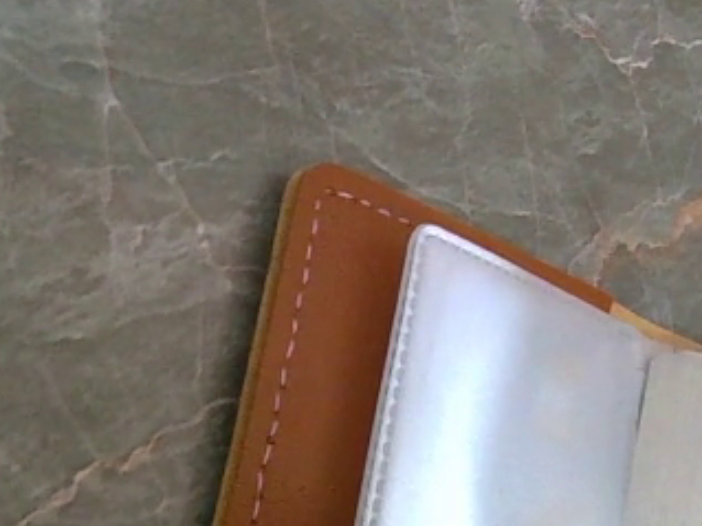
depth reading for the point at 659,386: 129 mm.
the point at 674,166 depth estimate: 158 mm.
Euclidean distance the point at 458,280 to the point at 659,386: 42 mm.
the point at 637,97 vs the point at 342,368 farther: The point at 637,97.
